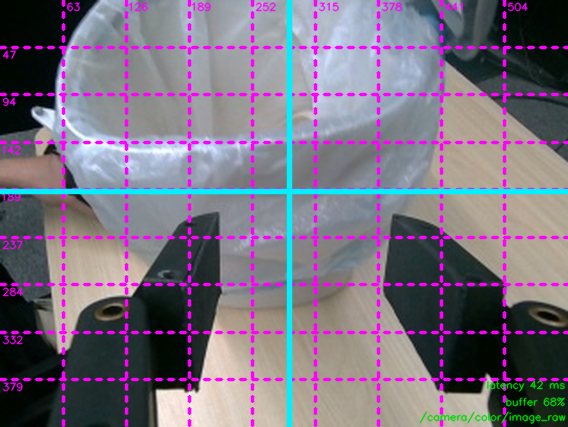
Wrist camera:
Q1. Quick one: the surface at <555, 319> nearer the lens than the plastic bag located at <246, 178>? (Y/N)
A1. Y

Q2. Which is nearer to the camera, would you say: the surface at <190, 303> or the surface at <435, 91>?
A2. surface at <190, 303>

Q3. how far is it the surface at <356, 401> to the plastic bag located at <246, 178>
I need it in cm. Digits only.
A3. 24.7

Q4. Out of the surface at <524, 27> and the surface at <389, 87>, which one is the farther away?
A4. surface at <524, 27>

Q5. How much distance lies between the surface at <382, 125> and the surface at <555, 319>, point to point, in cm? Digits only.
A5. 13.3

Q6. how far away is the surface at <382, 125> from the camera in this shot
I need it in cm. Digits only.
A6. 18.7

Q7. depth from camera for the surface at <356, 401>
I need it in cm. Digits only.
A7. 33.6

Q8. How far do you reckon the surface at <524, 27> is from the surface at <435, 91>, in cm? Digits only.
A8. 176.7

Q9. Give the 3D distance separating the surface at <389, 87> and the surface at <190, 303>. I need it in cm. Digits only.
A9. 16.1

